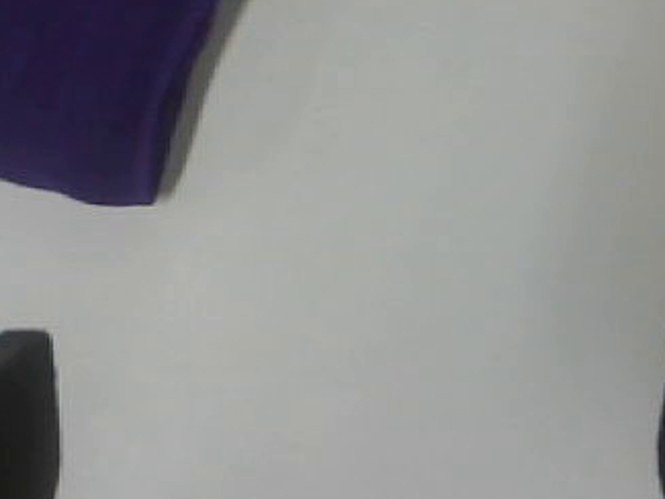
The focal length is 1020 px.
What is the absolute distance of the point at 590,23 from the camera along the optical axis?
38.4 cm

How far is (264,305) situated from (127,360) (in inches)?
2.38

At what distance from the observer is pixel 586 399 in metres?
0.39

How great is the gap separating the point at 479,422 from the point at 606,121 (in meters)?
0.12

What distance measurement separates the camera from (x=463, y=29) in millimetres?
392

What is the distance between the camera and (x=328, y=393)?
16.18 inches

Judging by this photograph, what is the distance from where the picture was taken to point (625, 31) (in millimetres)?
382

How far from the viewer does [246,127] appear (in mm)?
408

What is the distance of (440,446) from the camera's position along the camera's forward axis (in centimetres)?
40.1

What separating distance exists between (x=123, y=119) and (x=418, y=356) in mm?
146

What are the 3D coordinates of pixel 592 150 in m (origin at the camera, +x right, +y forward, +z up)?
(0.099, 0.387, 0.038)

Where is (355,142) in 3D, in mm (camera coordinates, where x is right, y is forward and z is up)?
(9, 402, 42)

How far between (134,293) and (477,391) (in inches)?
5.59

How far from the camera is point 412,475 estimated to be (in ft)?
1.33

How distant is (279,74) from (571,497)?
7.69 inches

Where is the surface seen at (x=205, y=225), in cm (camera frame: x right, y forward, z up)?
(-5.1, 41.4, 1.0)

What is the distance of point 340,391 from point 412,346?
0.03 m

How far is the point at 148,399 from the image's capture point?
16.63 inches
